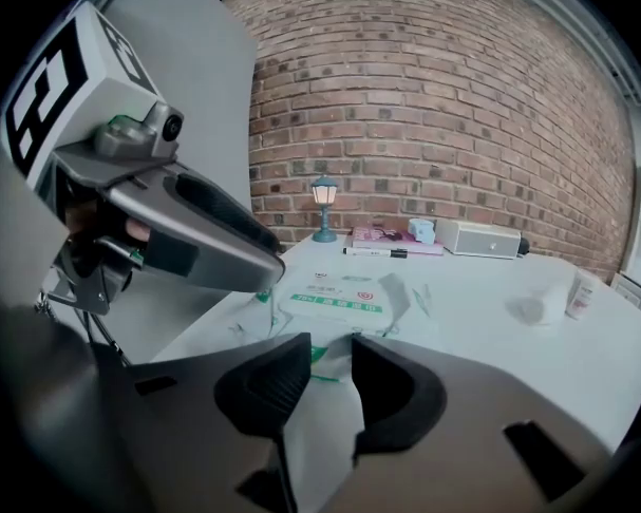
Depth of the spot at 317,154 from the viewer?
46.7 centimeters
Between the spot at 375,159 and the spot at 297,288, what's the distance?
46.8 centimeters
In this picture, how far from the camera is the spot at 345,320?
11.6 centimeters
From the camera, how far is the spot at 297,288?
16.2 centimeters
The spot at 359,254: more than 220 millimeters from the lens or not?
yes
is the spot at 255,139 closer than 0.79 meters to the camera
yes
